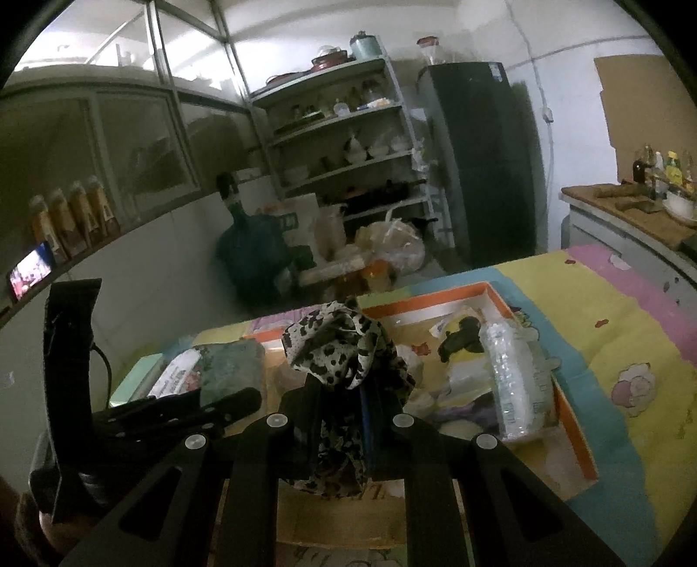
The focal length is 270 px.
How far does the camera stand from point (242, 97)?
156.4 centimetres

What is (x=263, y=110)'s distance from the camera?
1676mm

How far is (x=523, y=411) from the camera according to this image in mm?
113

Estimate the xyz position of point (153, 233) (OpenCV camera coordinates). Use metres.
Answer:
(-0.565, -0.191, 0.642)

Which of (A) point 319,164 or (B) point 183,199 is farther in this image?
(A) point 319,164

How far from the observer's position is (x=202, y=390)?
7.42 inches

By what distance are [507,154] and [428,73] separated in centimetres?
72.8

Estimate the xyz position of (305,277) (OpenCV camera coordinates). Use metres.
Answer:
(-0.137, -0.077, 0.990)

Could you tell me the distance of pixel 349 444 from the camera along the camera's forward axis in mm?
98

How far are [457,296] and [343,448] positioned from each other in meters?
0.22

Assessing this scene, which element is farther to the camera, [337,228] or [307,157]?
[307,157]

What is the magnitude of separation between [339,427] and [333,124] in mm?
1935

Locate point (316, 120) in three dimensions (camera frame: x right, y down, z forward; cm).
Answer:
(-18.0, -120.0, 152.4)

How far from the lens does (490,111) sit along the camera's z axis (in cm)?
119.6

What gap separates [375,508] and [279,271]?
2.973ft

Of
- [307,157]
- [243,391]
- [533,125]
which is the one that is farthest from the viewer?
[307,157]

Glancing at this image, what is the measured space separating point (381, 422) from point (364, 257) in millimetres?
915

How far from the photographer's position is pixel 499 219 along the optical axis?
5.180ft

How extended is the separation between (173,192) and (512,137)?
1960 mm

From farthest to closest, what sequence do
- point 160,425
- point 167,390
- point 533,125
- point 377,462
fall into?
point 533,125 → point 167,390 → point 160,425 → point 377,462

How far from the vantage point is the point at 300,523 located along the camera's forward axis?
0.14 meters

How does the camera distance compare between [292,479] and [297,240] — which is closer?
[292,479]

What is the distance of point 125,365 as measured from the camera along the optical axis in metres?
0.46
